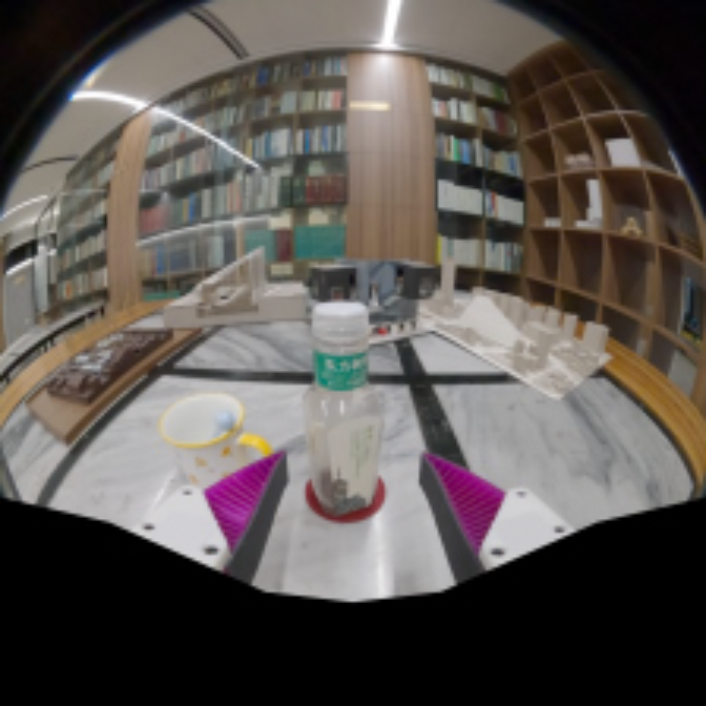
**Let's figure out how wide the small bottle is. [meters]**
Approximately 0.05 m.

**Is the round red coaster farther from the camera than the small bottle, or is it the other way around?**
The round red coaster.

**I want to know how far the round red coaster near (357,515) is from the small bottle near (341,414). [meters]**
Approximately 0.14 m.

